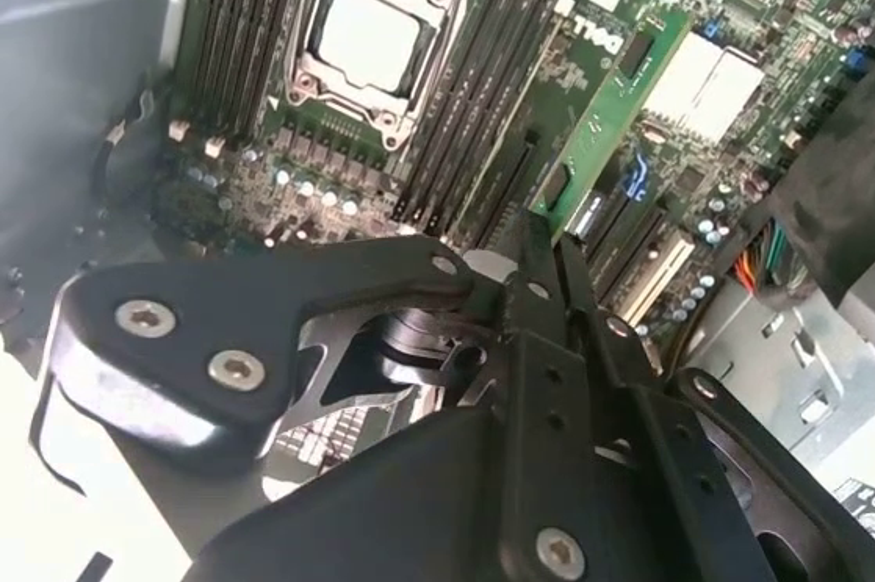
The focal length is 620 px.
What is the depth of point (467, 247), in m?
0.365
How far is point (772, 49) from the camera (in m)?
0.298
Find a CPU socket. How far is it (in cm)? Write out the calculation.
Pixel: (381, 17)
Edges: (303, 5), (445, 63)
Size in pixels = √((445 − 303)² + (63 − 5)²) = 153 px
Actual size ≈ 7.4 cm
Distance = focal length × actual size ÷ size in pixels = 620 × 7.4 ÷ 153 = 30.0 cm
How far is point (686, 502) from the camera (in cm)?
8.1
